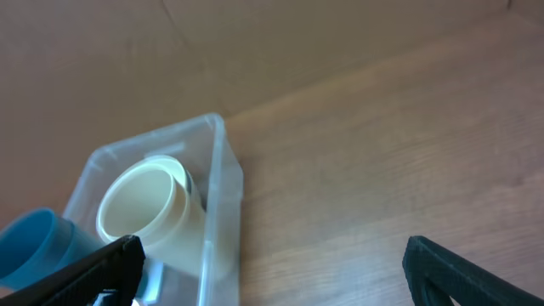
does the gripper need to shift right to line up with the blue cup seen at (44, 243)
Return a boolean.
False
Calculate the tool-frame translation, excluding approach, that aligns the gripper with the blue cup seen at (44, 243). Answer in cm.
25.9 cm to the left and 15.4 cm down.
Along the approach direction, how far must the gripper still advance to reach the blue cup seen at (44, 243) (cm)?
16.7 cm.
